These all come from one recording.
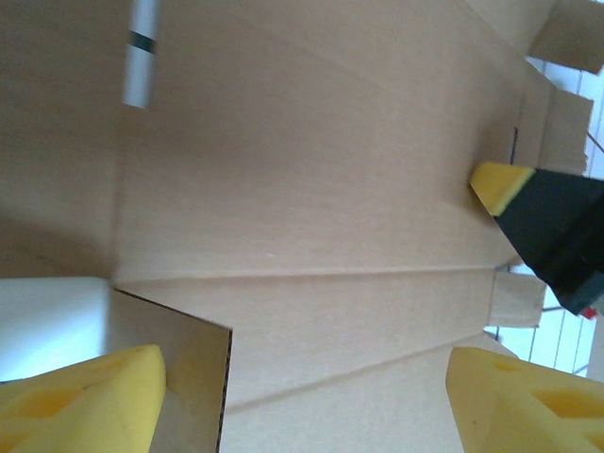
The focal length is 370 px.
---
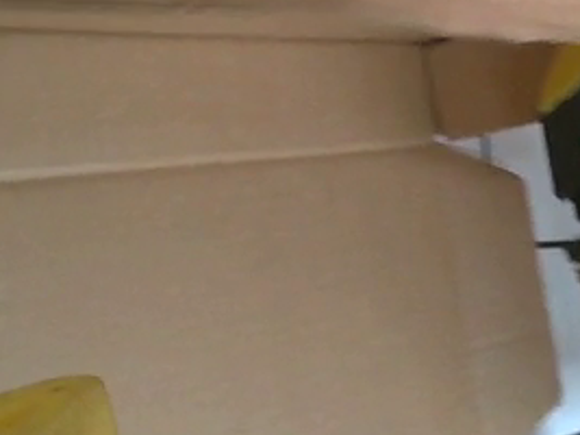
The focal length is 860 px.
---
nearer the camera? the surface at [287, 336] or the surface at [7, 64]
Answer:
surface at [7, 64]
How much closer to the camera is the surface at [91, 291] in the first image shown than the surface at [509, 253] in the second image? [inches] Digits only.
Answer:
12.9
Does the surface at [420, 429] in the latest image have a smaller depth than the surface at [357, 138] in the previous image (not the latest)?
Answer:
No
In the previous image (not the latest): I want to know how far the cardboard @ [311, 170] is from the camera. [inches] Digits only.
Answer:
6.2
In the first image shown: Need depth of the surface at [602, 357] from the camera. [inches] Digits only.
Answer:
22.9
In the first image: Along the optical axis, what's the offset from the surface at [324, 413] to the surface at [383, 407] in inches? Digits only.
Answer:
1.3
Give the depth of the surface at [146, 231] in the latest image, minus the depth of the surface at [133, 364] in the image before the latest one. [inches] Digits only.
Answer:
9.4
